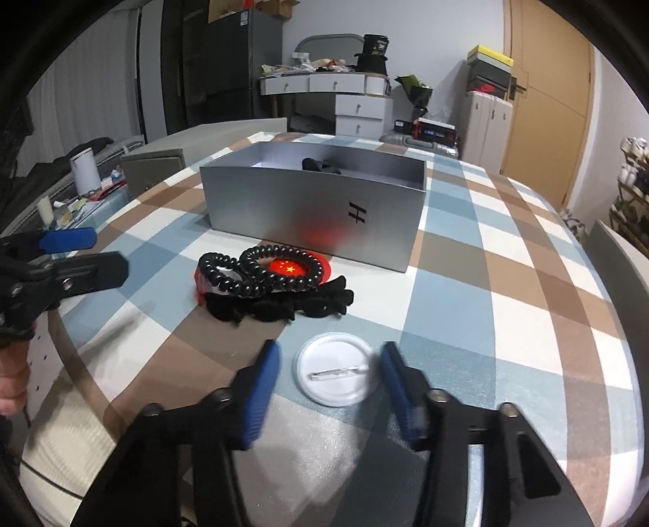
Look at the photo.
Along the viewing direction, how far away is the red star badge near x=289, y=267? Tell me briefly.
The range from the camera to the red star badge near x=289, y=267 is 16.7 cm.
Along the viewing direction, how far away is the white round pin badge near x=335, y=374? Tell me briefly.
The range from the camera to the white round pin badge near x=335, y=374 is 11.9 cm.
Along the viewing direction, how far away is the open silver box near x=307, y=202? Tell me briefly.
The range from the camera to the open silver box near x=307, y=202 is 16.8 cm.
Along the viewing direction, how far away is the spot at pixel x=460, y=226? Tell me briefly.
The range from the camera to the spot at pixel x=460, y=226 is 23.9 cm.
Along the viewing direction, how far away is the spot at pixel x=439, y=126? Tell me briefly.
The range from the camera to the spot at pixel x=439, y=126 is 109.2 cm.
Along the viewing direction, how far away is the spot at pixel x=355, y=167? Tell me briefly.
The range from the camera to the spot at pixel x=355, y=167 is 22.9 cm.
